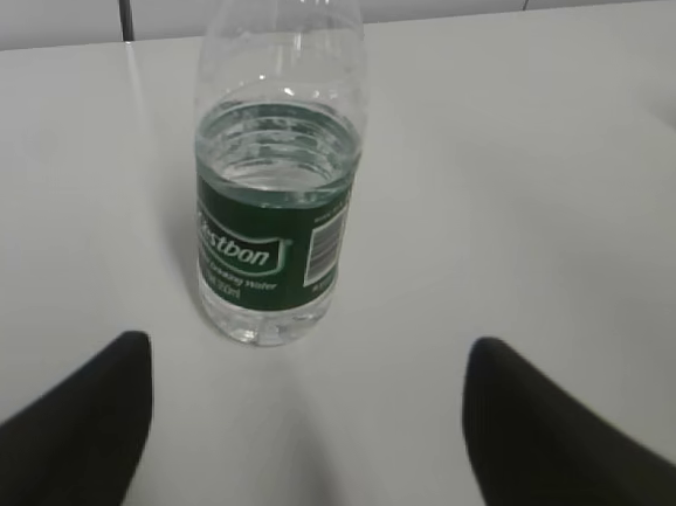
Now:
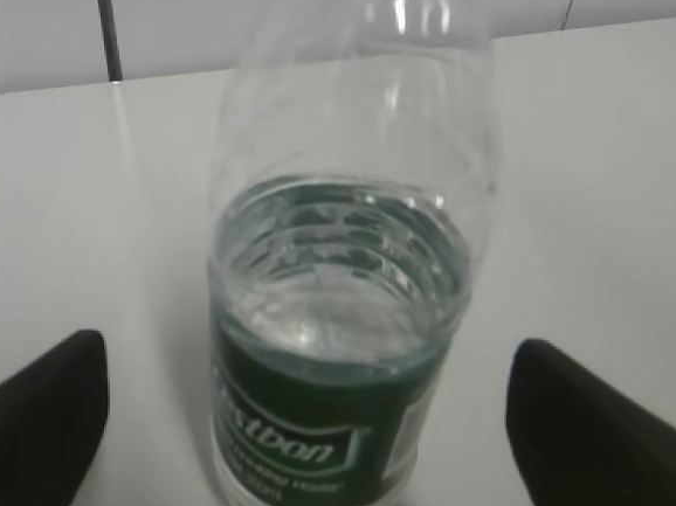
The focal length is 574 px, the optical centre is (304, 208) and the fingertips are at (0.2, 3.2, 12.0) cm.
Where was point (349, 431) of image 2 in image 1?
[278, 241]
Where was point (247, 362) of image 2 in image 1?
[217, 197]
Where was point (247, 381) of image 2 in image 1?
[218, 211]
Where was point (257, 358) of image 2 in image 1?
[224, 193]
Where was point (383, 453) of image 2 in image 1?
[301, 263]
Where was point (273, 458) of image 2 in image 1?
[233, 265]
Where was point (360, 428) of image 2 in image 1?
[285, 239]
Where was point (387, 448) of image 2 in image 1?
[304, 259]
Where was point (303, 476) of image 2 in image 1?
[251, 276]
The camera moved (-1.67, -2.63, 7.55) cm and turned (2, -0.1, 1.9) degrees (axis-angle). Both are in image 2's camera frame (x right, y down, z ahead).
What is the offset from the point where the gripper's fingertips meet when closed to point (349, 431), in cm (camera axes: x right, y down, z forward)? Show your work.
Same point in image 1: (278, 241)
Lens distortion: small
With the camera's turn undone = (278, 241) rotated by (-2, 0.1, -1.9) degrees = (280, 262)
Parallax in y = 262 − 431 = -169 px
Pixels from centre = 262 − 208 = 54 px
Depth = (focal length × move down − pixels from centre × move ahead) ÷ parallax = (574 × (-2.63) − 54 × 7.55) ÷ (-169) = (-1509.62 − 407.7) ÷ (-169) = -1917.32 ÷ (-169) = 11.3 cm
Right of the camera = (x − centre x) × depth ÷ focal length = (349 − 304) × 11.3 ÷ 574 = 0.9 cm
Down from the camera = (y − centre y) × depth ÷ focal length = (431 − 208) × 11.3 ÷ 574 = 4.4 cm
Offset = (right, down, depth) − fingertips = (0.9, 4.4, 11.3) − (0.2, 3.2, 12.0) = (0.7, 1.2, -0.7) cm
Would the fingertips close on that exact spot? yes
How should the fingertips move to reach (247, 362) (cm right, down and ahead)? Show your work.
Same point in image 1: (217, 197)
Lens distortion: small
With the camera's turn undone = (217, 197) rotated by (-2, 0.1, -1.9) degrees = (218, 220)
Parallax in y = 220 − 362 = -142 px
Pixels from centre = 220 − 208 = 12 px
Depth = (focal length × move down − pixels from centre × move ahead) ÷ parallax = (574 × (-2.63) − 12 × 7.55) ÷ (-142) = (-1509.62 − 90.6) ÷ (-142) = -1600.22 ÷ (-142) = 11.3 cm
Right of the camera = (x − centre x) × depth ÷ focal length = (247 − 304) × 11.3 ÷ 574 = -1.1 cm
Down from the camera = (y − centre y) × depth ÷ focal length = (362 − 208) × 11.3 ÷ 574 = 3.0 cm
Offset = (right, down, depth) − fingertips = (-1.1, 3.0, 11.3) − (0.2, 3.2, 12.0) = (-1.3, -0.2, -0.7) cm
Would the fingertips close on that exact spot? yes
